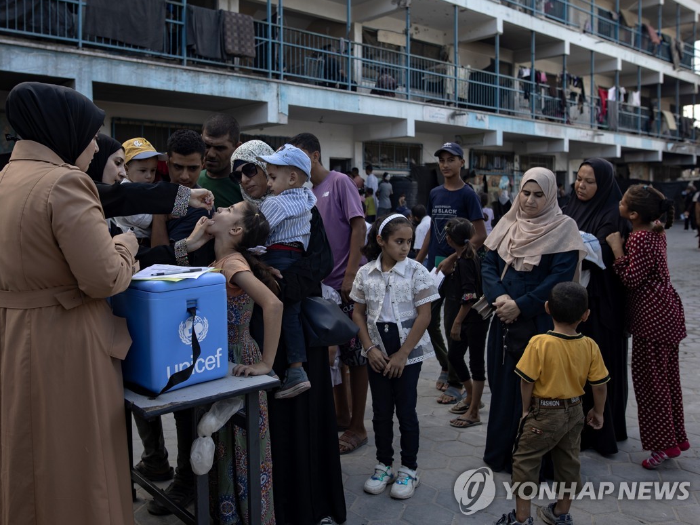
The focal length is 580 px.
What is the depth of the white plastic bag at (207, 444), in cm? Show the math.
Opposite edges: (236, 396), (195, 474)
True size ≈ 32.4 cm
Apparent size = √((236 − 195)² + (474 − 396)²) = 88 px
Distance = focal length × true size ÷ apparent size = 580 × 32.4 ÷ 88 = 213.5 cm
